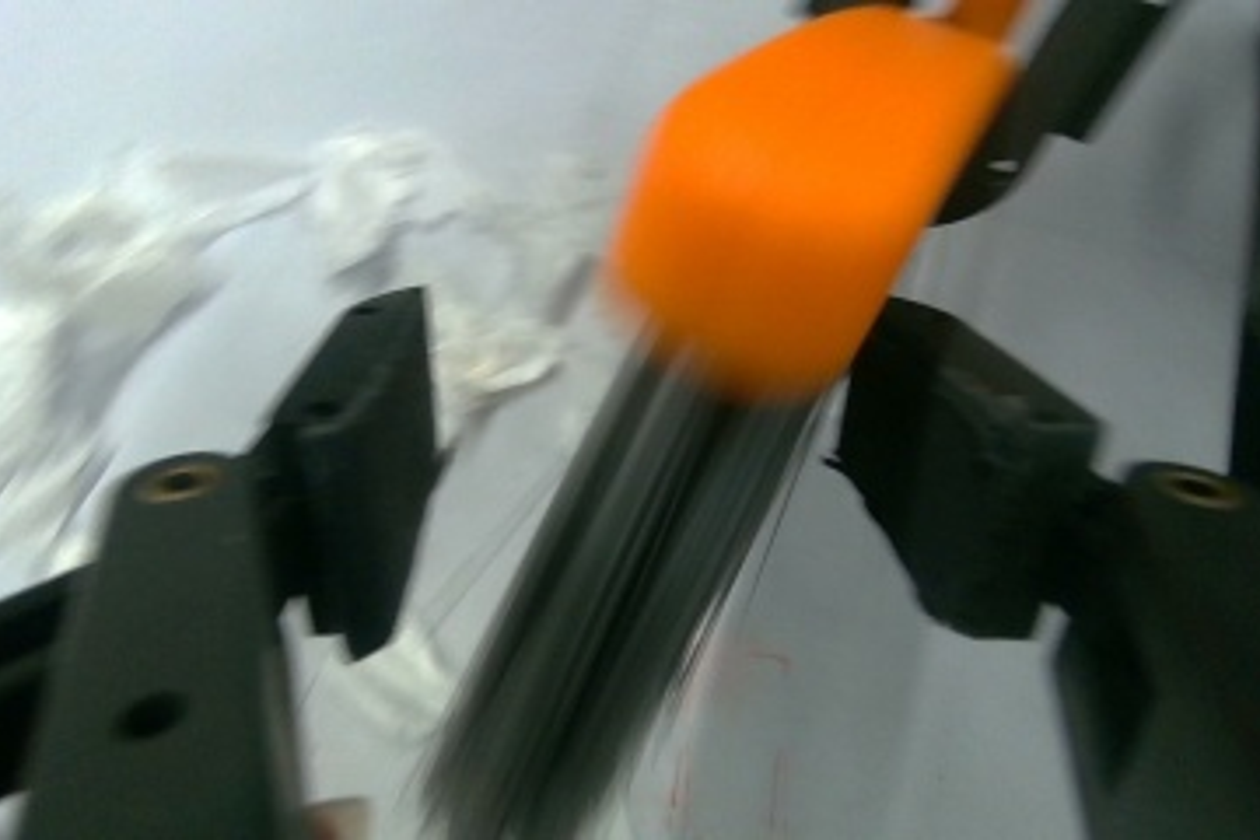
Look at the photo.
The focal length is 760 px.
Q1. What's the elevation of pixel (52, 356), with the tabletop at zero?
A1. Approx. 1.6cm.

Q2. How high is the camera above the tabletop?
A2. Approx. 19.3cm.

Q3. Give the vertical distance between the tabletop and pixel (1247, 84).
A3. Approx. 0.0cm.

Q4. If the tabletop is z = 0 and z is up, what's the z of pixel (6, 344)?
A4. Approx. 1.9cm.

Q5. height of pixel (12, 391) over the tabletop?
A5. Approx. 1.6cm.

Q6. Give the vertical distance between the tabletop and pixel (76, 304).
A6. Approx. 1.9cm.

